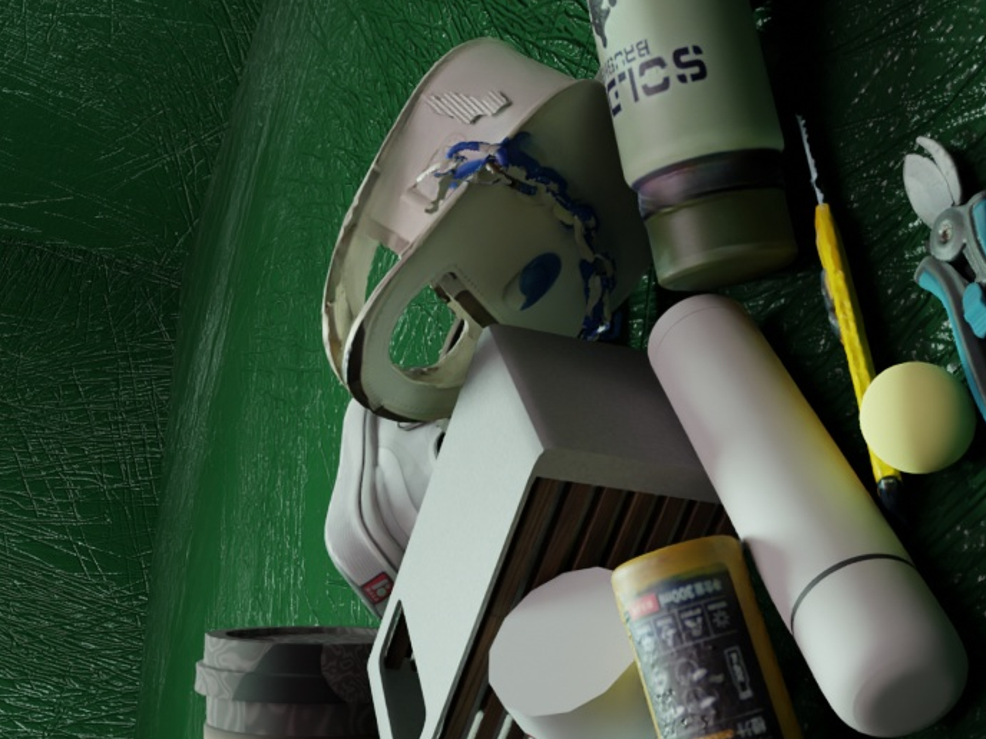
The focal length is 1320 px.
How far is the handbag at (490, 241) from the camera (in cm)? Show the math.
Edge pixels: (449, 52), (449, 417)
Real size parallel to the image plane: about 19.0 cm
Size in the image = 417 - 52 = 365 px
Depth = focal length * real size / size in the image = 1320 * 19.0 / 365 = 68.7 cm
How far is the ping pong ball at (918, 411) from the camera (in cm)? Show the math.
Edge pixels: (859, 417), (977, 417)
Real size parallel to the image plane: about 4.3 cm
Size in the image = 977 - 859 = 118 px
Depth = focal length * real size / size in the image = 1320 * 4.3 / 118 = 48.1 cm
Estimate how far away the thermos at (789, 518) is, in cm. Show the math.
Edge pixels: (669, 307), (928, 727)
Real size parallel to the image plane: about 20.0 cm
Size in the image = sqrt((928 - 669)^2 + (727 - 307)^2) = 493 px
Depth = focal length * real size / size in the image = 1320 * 20.0 / 493 = 53.5 cm
